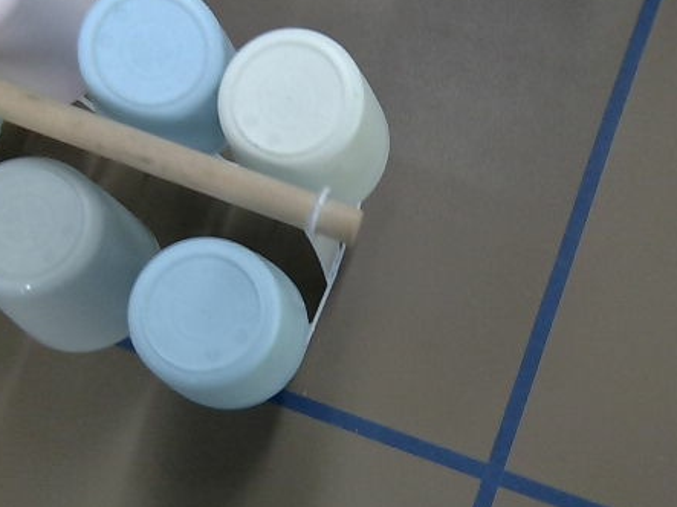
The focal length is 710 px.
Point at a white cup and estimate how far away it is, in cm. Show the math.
Position in the image: (43, 240)
Edge pixels: (6, 312), (105, 193)
Span in pixels = √((105 − 6)² + (312 − 193)²) = 155 px
Actual span ≈ 6.0 cm
Distance from the camera = focal length × actual span ÷ span in pixels = 710 × 6.0 ÷ 155 = 27.5 cm
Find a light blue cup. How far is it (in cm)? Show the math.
Position in the image: (156, 52)
Edge pixels: (81, 28), (220, 79)
Span in pixels = √((220 − 81)² + (79 − 28)²) = 148 px
Actual span ≈ 5.6 cm
Distance from the camera = focal length × actual span ÷ span in pixels = 710 × 5.6 ÷ 148 = 26.9 cm
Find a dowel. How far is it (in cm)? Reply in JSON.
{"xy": [220, 179], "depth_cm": 24.7}
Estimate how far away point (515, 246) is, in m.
0.42
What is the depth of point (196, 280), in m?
0.26
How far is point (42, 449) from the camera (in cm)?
41.0
